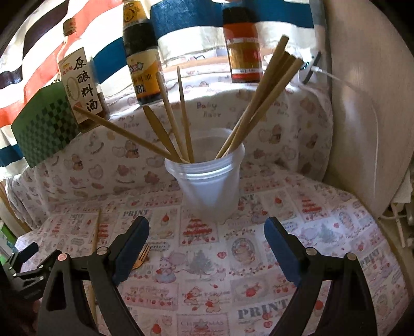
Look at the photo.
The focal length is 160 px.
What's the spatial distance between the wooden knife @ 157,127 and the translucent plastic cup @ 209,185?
81 mm.
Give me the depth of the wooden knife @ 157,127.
126 mm.
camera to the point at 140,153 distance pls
262 mm.
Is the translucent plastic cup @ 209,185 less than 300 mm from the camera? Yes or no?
Yes.
